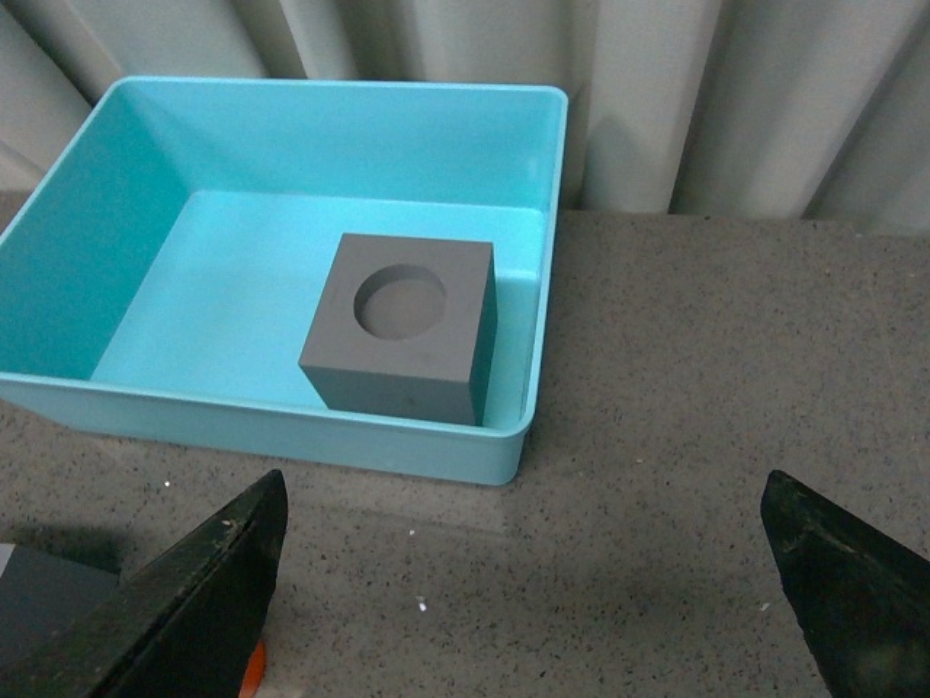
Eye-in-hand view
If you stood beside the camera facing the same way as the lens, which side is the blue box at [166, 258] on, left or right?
left
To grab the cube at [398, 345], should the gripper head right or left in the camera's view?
left
